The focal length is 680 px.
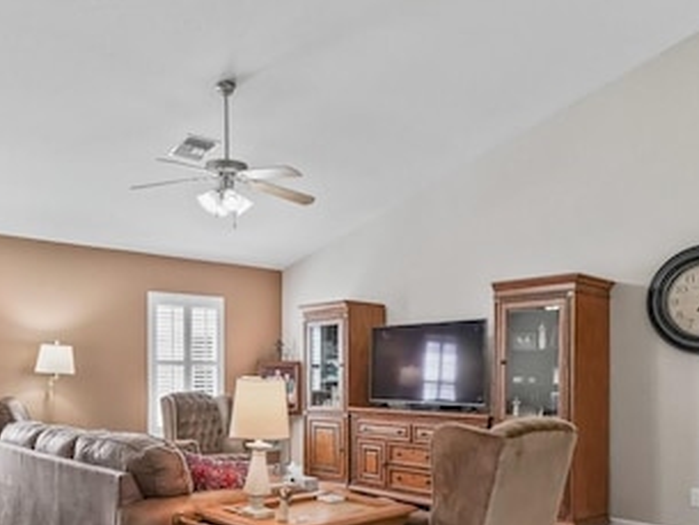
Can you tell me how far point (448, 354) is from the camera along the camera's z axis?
5909 millimetres

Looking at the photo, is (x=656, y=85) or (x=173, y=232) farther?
(x=173, y=232)

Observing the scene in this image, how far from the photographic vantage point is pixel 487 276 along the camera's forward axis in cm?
594

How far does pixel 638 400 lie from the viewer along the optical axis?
193 inches

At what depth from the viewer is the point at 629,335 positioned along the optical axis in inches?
198

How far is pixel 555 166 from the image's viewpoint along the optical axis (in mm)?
5629

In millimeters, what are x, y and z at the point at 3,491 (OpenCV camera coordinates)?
(-2095, 1388, 3902)

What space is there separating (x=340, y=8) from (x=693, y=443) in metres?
3.59

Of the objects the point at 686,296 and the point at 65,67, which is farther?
the point at 686,296

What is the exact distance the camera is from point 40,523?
3417mm

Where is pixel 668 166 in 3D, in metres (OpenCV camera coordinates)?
(2.22, -0.63, 5.00)

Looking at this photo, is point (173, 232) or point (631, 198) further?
point (173, 232)

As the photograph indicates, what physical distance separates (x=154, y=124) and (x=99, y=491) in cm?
263

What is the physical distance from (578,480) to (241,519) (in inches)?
116

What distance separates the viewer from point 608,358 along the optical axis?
16.7 feet

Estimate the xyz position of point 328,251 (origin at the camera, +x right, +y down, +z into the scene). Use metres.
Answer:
(-0.23, -0.08, 7.49)

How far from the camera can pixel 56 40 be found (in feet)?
12.3

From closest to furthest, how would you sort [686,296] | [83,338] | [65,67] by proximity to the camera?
[65,67] → [686,296] → [83,338]

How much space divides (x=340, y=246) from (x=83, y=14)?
4.09 m

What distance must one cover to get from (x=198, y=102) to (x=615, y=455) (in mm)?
3839

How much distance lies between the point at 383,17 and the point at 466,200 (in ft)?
7.96

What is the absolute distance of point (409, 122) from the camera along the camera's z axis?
540 cm

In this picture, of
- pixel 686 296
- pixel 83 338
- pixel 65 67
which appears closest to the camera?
pixel 65 67
